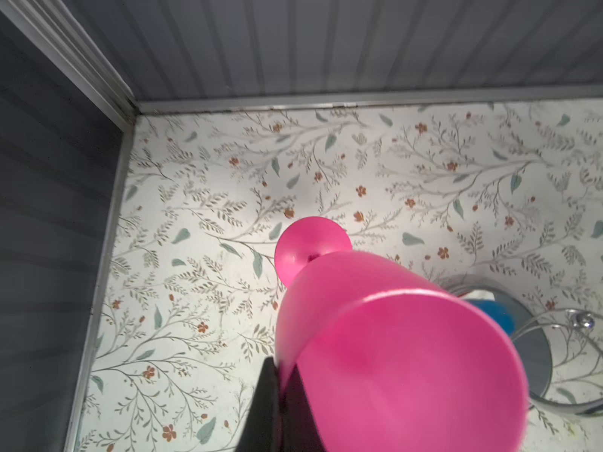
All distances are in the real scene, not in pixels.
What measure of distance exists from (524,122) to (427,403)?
499 millimetres

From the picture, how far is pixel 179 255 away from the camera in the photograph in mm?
373

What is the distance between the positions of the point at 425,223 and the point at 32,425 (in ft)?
1.95

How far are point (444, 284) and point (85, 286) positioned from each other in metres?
0.55

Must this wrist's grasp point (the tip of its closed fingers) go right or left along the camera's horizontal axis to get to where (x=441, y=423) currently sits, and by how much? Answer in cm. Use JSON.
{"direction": "right", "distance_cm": 6.4}

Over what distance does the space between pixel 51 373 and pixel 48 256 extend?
0.506ft

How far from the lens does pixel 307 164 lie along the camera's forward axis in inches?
16.40

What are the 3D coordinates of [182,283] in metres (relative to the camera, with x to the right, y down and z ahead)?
(-0.179, 0.080, 0.362)

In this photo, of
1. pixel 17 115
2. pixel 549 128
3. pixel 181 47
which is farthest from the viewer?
pixel 549 128

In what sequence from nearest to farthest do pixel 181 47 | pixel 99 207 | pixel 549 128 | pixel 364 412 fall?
pixel 364 412 < pixel 181 47 < pixel 99 207 < pixel 549 128

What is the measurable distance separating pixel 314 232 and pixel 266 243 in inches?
6.31

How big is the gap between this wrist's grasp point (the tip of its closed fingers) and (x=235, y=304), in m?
0.28

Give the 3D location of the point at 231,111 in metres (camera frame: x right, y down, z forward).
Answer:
(-0.125, -0.191, 0.441)

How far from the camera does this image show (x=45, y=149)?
31.6cm

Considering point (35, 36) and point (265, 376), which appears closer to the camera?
point (265, 376)

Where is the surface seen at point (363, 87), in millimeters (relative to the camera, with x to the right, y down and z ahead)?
(109, -233, 471)

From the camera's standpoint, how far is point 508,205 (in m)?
0.41

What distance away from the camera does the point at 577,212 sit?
0.41m

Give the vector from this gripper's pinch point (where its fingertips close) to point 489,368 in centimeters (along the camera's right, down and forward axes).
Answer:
(7.6, -0.3, 0.3)

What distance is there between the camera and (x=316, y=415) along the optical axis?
116mm

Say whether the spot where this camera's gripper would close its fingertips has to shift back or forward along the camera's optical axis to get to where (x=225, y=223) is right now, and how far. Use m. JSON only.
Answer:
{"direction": "forward", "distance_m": 0.293}

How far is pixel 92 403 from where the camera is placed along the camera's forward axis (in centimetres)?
31.8

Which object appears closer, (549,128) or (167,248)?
(167,248)

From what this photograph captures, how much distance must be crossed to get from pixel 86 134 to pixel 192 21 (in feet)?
0.80

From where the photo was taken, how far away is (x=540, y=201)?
16.05 inches

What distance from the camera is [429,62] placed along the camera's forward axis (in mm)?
428

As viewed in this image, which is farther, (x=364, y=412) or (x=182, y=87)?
(x=182, y=87)
